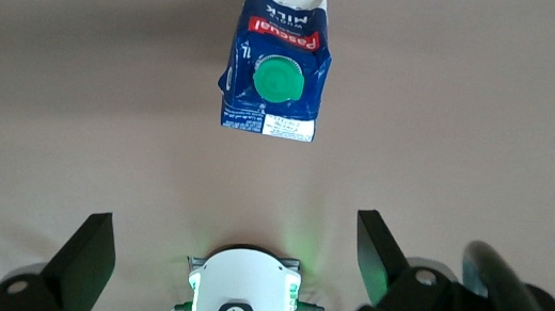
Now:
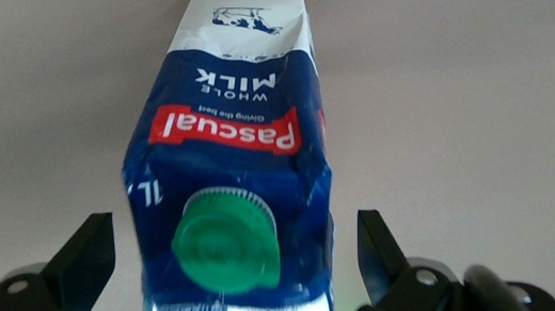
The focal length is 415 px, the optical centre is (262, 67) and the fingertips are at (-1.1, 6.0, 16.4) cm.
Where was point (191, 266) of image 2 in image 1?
[260, 87]
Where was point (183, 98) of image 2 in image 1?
[261, 16]
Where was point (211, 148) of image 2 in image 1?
[276, 39]
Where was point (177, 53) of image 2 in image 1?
out of view
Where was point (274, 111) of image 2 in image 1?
[305, 33]
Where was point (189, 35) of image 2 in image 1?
out of view
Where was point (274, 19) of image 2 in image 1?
out of view
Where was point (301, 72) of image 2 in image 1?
[322, 19]
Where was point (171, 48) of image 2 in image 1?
out of view
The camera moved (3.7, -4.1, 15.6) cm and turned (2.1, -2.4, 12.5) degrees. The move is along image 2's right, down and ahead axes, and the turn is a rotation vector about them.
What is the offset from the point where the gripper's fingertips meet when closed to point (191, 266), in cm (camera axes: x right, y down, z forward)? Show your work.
In image 1: (260, 87)
Lens distortion: small
Without the rotation = (260, 87) rotated by (-2.1, 2.4, -12.5) degrees = (283, 100)
Parallax in y = 100 - 266 = -166 px
Pixels from centre = 100 - 67 = 33 px
Depth = (focal length · move down - pixels from centre · move ahead) / parallax = (415 · (-4.1) - 33 · 15.6) / (-166) = (-1701.5 - 514.8) / (-166) = -2216.3 / (-166) = 13.4 cm
Right of the camera = (x - centre x) · depth / focal length = (191 - 262) · 13.4 / 415 = -2.3 cm
Down from the camera = (y - centre y) · depth / focal length = (266 - 67) · 13.4 / 415 = 6.4 cm
Offset = (right, down, depth) - fingertips = (-2.3, 6.4, 13.4) - (-1.1, 6.0, 16.4) = (-1.2, 0.4, -3.0) cm
Would the fingertips close on that exact spot? maybe
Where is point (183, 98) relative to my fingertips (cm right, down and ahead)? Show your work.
In image 1: (261, 16)
Lens distortion: small
Without the rotation = (261, 16) rotated by (-2.1, 2.4, -12.5) degrees = (269, 31)
Parallax in x = 269 - 183 = 86 px
Pixels from centre = 269 - 262 = 7 px
Depth = (focal length · move right - pixels from centre · move ahead) / parallax = (415 · 3.7 - 7 · 15.6) / 86 = (1535.5 - 109.2) / 86 = 1426.3 / 86 = 16.6 cm
Right of the camera = (x - centre x) · depth / focal length = (183 - 262) · 16.6 / 415 = -3.2 cm
Down from the camera = (y - centre y) · depth / focal length = (98 - 67) · 16.6 / 415 = 1.2 cm
Offset = (right, down, depth) - fingertips = (-3.2, 1.2, 16.6) - (-1.1, 6.0, 16.4) = (-2.1, -4.8, 0.2) cm
Would the fingertips close on that exact spot? no
